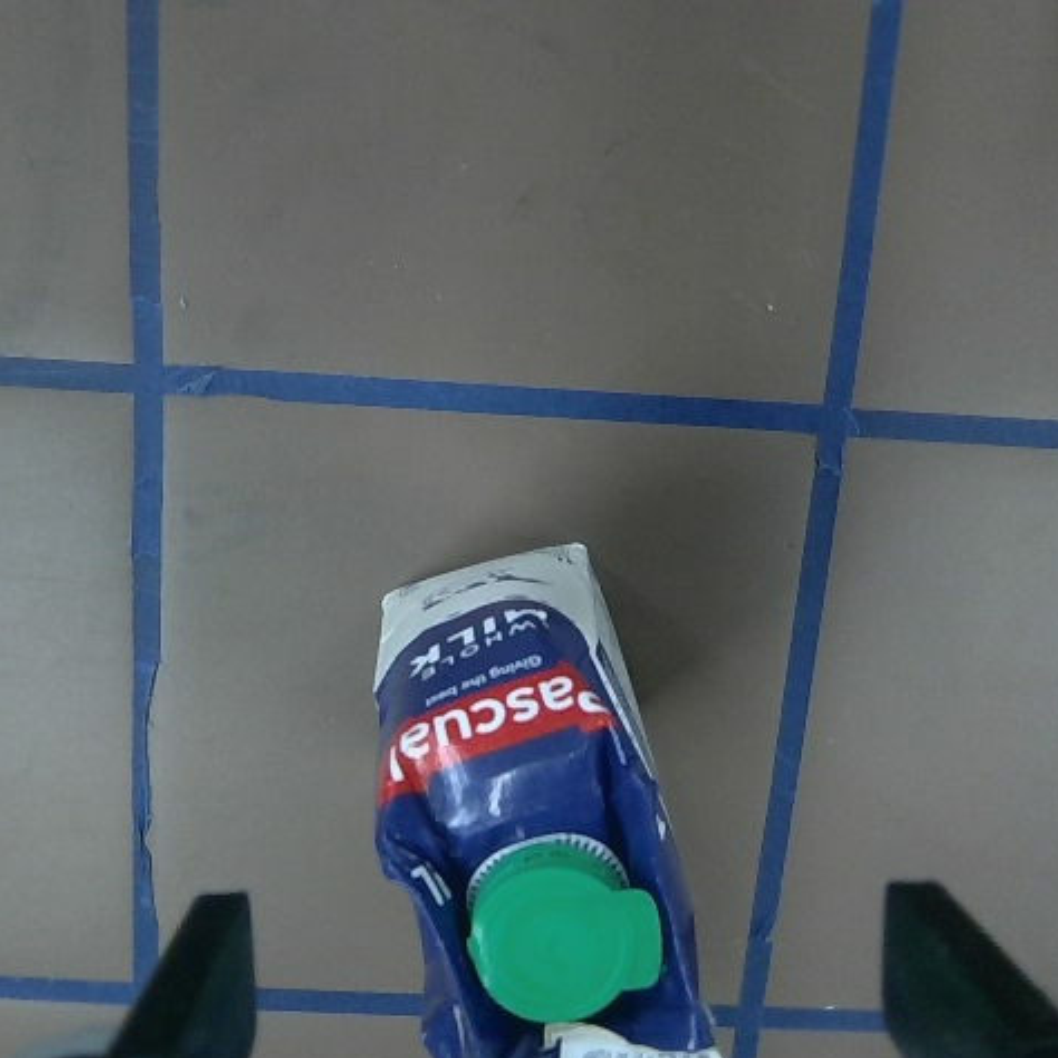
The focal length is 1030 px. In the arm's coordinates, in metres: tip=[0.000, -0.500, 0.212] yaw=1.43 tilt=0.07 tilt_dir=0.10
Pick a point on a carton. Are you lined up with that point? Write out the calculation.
Carton: at (503, 713)
Going straight down, the gripper lands at: (544, 808)
Gap right in the image ≈ -0.008 m
Gap up in the image ≈ 0.014 m
Image right, in the arm's axes = (cos(yaw), sin(yaw)) = (cos(1.43), sin(1.43)) = (0.140, 0.990)
Image up, in the arm's axes = (-sin(yaw), cos(yaw)) = (-0.990, 0.140)
Move = gap right · image right + gap up · image up = -0.008 · (0.140, 0.990) + 0.014 · (-0.990, 0.140) = (-0.015, -0.006) m
Goal = tip + move = (0.000, -0.500) + (-0.015, -0.006) = (-0.015, -0.506) m
Distance to move = √((-0.015)² + (-0.006)²) = 0.016 m
Lined up (within 0.02 m)? 0.016 < 0.02, so yes
